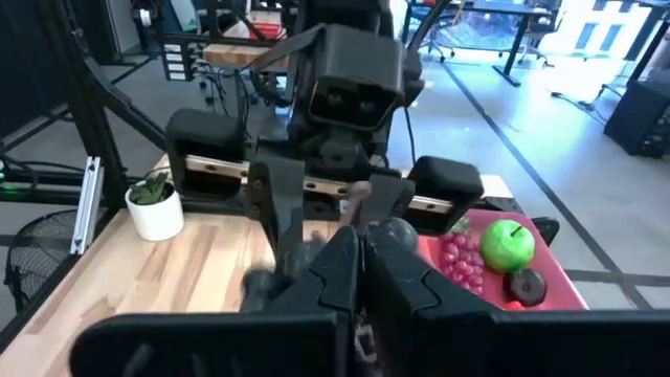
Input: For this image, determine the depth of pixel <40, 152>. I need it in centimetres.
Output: 224.4 cm
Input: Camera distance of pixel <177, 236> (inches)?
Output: 22.2 in
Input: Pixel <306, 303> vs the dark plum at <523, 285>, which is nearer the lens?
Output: pixel <306, 303>
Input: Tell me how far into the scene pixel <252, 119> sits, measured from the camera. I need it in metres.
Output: 2.755 m
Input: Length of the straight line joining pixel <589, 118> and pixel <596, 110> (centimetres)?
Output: 20.5 cm
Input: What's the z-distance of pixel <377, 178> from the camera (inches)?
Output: 7.5 in
